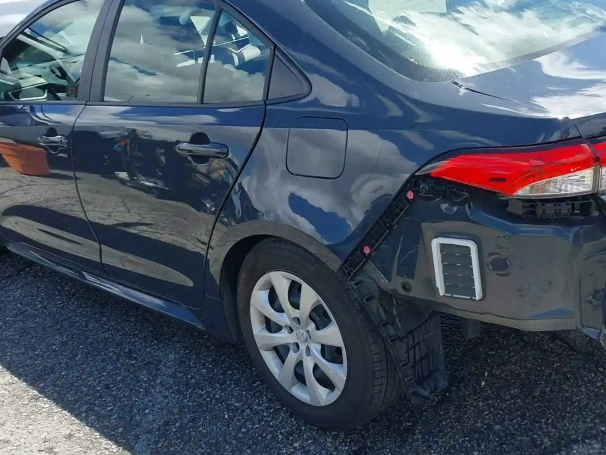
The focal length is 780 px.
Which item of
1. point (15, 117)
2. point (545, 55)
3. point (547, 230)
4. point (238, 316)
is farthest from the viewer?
point (15, 117)

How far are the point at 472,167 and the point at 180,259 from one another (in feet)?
4.84

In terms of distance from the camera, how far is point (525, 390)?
3.03m

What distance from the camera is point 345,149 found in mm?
2505

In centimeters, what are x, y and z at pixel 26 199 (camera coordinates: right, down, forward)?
(-143, -15, 421)

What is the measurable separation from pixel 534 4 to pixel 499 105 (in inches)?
39.0

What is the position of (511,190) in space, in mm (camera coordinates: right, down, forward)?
(582, -104, 2152)

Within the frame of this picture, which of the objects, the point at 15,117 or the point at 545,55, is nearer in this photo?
the point at 545,55

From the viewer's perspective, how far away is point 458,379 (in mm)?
3163

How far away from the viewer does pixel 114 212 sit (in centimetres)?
353

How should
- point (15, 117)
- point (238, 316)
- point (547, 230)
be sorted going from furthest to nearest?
point (15, 117) > point (238, 316) > point (547, 230)

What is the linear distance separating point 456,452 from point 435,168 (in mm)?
1096

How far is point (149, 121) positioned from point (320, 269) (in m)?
1.04

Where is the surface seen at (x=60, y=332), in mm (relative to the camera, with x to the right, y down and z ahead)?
(-1239, 538, 4149)

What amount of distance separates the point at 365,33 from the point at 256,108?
1.55 ft

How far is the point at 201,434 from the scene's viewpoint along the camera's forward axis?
10.2 ft

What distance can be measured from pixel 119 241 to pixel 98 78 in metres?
0.73

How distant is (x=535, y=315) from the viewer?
2264 millimetres

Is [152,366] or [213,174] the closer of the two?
[213,174]

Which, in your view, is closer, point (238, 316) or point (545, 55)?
point (545, 55)

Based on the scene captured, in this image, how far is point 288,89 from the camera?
8.98 ft

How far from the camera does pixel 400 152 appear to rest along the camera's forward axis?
2.36 metres

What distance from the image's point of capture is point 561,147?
2105mm
